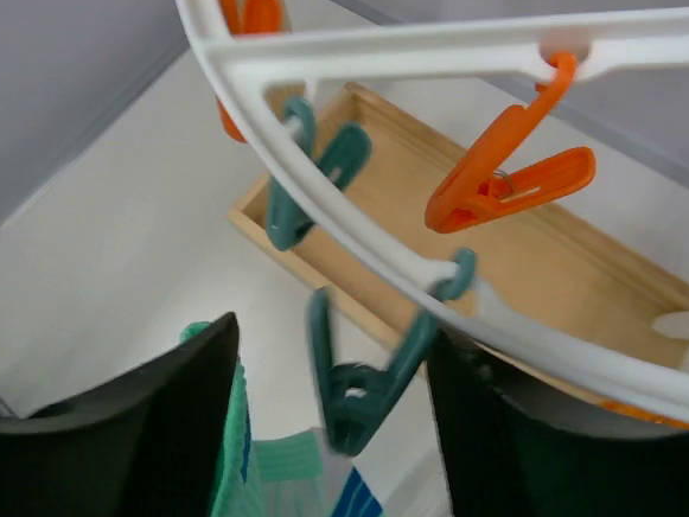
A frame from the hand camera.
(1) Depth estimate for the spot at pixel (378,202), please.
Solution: 58.0 centimeters
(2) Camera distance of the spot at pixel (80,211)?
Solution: 62.4 centimeters
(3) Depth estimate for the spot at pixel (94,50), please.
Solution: 65.6 centimeters
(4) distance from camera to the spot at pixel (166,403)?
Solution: 8.5 centimeters
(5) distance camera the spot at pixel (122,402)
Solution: 7.8 centimeters
